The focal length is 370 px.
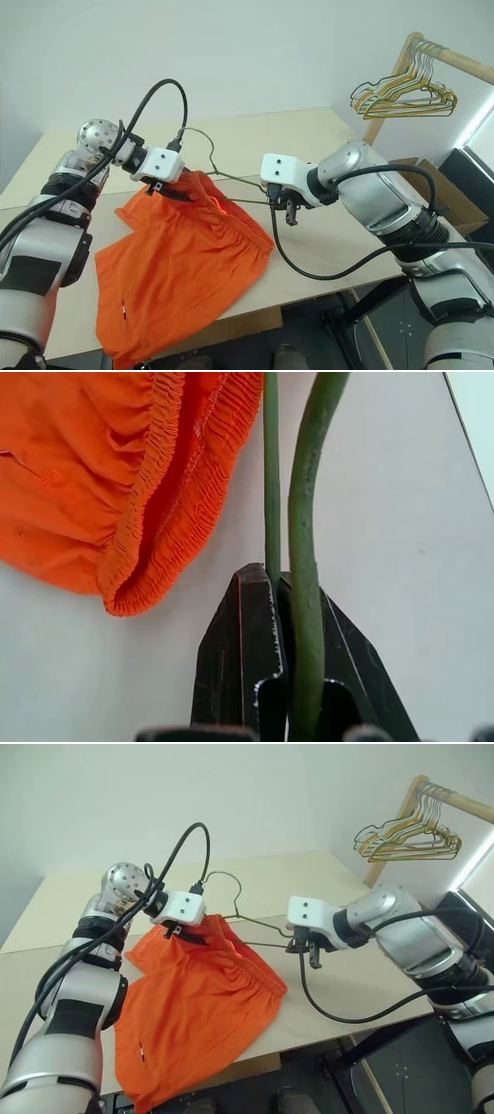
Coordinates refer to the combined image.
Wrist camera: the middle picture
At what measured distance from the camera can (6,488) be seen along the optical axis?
0.16m

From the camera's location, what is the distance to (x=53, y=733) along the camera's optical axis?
7.80 inches

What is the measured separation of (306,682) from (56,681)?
18.5 cm

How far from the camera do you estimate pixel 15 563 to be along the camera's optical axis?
0.525 ft

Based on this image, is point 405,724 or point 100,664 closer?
point 405,724

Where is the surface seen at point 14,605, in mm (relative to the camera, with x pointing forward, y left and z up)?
(192, 122, -26)

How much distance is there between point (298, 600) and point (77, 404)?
14.3cm

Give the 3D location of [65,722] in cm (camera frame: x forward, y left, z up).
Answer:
(20.0, 9.9, -9.1)

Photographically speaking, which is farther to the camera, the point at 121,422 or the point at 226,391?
the point at 121,422

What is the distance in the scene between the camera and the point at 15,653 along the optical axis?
0.634ft

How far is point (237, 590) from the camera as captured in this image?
7.3cm

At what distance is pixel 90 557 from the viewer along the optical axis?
155mm

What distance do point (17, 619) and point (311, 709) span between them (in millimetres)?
187

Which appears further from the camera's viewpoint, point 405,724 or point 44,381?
point 44,381

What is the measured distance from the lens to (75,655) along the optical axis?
0.20m

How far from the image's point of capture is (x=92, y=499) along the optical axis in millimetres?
156

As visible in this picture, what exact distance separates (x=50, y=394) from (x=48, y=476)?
36 millimetres
